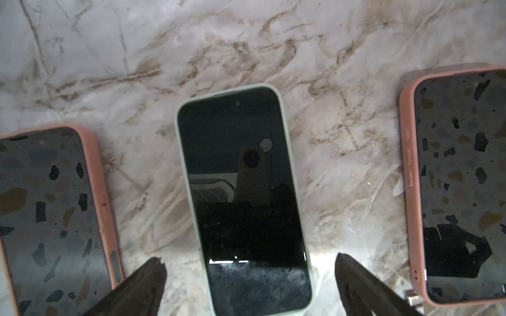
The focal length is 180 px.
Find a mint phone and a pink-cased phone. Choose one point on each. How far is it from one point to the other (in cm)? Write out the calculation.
Mint phone: at (230, 124), depth ≈ 11.7 cm
Pink-cased phone: at (406, 99), depth ≈ 12.0 cm
Offset across the image ≈ 12.0 cm
Depth offset = 12.0 − 11.7 = 0.3 cm
Straight-line distance = √(offset across the image² + depth offset²) = √(12.0² + 0.3²) = 12.0 cm
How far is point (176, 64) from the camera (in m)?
0.126
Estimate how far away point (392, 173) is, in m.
0.129
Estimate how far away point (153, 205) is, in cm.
12.8
